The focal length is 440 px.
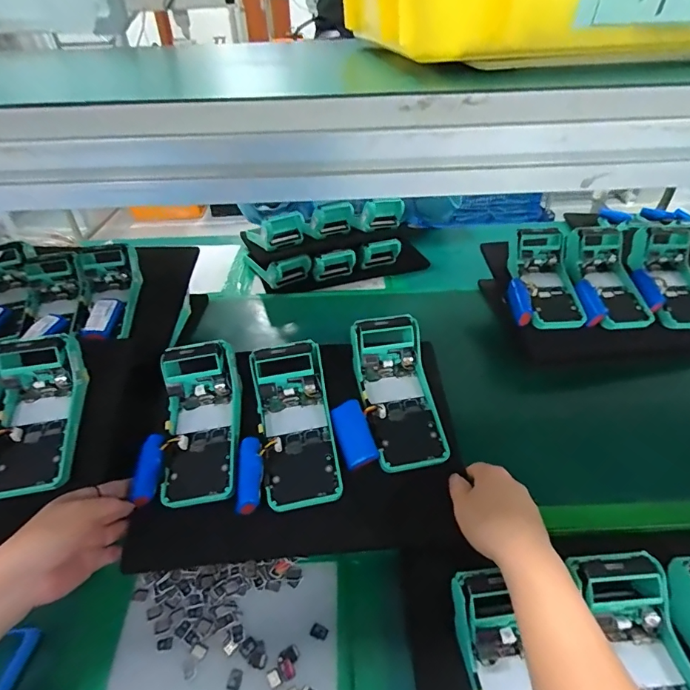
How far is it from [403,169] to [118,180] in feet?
0.574

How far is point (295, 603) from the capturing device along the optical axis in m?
0.418

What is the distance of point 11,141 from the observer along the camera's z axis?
25.2 cm

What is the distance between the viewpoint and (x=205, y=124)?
0.252 m

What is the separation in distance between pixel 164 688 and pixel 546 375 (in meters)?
0.610

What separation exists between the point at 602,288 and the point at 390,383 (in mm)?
408

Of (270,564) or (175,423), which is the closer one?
(270,564)

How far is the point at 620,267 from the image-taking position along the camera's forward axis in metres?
0.696

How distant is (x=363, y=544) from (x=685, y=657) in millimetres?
277

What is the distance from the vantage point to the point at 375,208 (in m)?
0.859

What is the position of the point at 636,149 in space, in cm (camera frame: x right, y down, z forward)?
(17.7, -11.9, 26.5)

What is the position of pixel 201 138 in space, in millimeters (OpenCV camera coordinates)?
(-84, -121, 255)

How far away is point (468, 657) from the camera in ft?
1.166

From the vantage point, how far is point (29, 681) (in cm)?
38.6

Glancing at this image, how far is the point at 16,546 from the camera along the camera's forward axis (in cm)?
34.1

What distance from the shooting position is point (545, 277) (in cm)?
70.0

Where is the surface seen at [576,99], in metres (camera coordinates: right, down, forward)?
(0.133, -0.141, 0.251)

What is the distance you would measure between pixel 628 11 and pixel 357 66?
0.271 metres

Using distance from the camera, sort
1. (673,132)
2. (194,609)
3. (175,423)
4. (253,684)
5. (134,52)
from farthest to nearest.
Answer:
(134,52) → (175,423) → (194,609) → (253,684) → (673,132)

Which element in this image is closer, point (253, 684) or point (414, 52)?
point (414, 52)

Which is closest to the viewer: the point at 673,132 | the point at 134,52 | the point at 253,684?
the point at 673,132

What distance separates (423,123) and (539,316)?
45.0 centimetres

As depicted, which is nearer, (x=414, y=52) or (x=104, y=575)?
(x=414, y=52)
